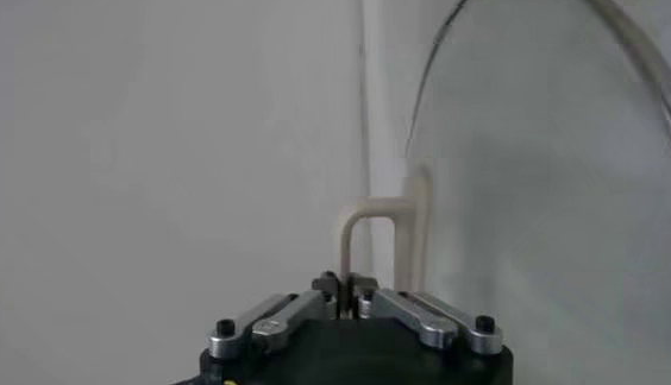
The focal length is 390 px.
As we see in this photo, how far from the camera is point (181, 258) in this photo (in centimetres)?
53.6

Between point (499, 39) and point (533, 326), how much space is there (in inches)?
5.47

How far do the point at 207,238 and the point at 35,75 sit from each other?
286mm

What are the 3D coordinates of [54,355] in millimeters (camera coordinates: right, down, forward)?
(-404, 234, 542)

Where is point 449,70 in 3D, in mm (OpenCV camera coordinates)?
(72, -78, 251)

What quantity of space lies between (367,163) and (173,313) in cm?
34.9

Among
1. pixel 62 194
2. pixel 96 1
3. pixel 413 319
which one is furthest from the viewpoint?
pixel 62 194

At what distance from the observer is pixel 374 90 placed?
0.46 m

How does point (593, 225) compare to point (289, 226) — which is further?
point (289, 226)

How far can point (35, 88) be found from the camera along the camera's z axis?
17.88 inches

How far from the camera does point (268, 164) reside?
522 mm

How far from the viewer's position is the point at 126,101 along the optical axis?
47.8 cm

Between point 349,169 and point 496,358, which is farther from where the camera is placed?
point 349,169

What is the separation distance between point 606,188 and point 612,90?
0.03 m

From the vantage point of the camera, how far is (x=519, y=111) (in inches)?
7.17

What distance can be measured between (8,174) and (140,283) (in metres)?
0.21

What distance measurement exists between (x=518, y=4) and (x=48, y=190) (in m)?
0.56

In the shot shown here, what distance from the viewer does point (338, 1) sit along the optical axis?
1.591 ft

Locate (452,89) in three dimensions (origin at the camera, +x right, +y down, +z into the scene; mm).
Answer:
(73, -65, 248)

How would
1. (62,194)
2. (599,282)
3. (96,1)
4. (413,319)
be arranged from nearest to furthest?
(599,282)
(413,319)
(96,1)
(62,194)

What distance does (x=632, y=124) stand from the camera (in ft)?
0.41

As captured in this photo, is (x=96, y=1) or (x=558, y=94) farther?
(x=96, y=1)

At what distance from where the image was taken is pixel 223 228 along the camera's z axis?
534 mm
